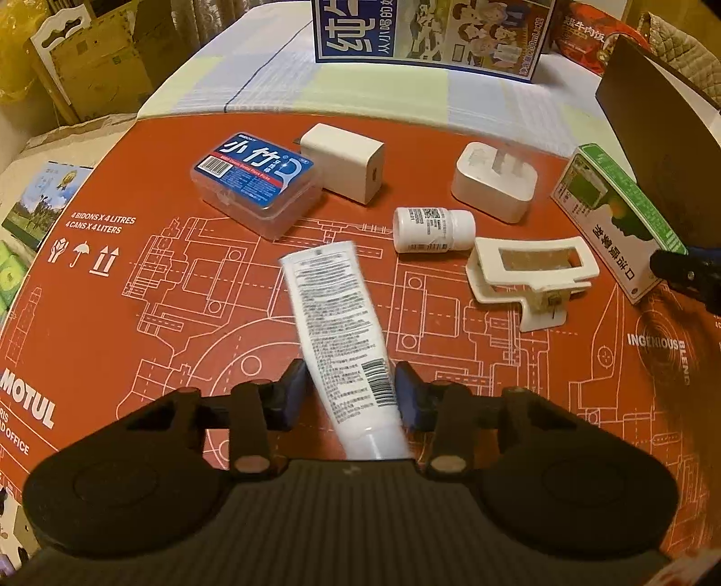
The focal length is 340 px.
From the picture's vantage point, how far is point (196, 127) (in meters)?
0.282

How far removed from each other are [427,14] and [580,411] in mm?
393

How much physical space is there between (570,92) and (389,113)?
0.981 ft

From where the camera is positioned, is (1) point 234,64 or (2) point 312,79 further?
(1) point 234,64

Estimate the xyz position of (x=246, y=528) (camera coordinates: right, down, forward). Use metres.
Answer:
(-0.017, 0.040, 0.042)

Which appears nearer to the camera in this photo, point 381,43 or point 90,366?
point 90,366

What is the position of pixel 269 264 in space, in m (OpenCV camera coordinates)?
(-0.050, -0.014, 0.203)

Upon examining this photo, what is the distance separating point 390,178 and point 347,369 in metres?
0.152

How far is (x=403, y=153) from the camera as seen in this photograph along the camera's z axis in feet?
0.840

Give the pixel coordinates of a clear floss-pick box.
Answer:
[257, 180]

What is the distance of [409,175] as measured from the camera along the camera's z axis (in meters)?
0.243

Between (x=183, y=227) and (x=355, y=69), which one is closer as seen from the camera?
(x=183, y=227)

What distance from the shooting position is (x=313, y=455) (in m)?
0.147

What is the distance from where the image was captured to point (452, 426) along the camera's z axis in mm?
75

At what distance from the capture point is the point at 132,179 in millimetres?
249

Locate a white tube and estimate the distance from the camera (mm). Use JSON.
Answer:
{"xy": [336, 325], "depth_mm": 162}

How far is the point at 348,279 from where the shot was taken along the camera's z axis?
0.577ft

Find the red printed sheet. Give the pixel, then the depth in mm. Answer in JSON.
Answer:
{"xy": [135, 280], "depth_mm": 197}

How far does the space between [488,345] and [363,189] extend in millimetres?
124

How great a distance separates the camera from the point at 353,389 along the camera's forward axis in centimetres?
14.6
